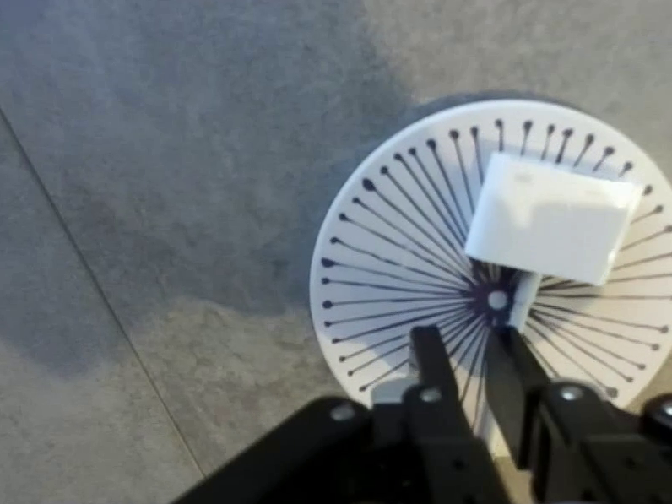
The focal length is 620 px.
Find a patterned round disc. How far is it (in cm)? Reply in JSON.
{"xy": [398, 281], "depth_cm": 16.8}
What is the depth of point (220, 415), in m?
0.199
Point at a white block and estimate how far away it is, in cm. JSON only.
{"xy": [552, 218], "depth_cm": 15.2}
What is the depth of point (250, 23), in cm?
15.6
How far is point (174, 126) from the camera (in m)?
0.167
